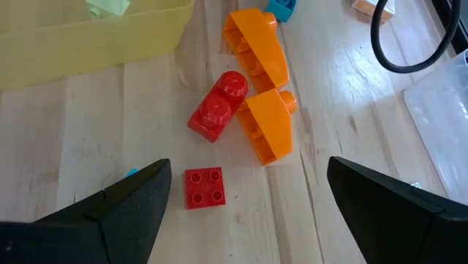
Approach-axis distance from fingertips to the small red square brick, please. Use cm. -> It's 7.2 cm.
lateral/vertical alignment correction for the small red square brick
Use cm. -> 3.4 cm to the left and 5.6 cm down in the gripper's frame.
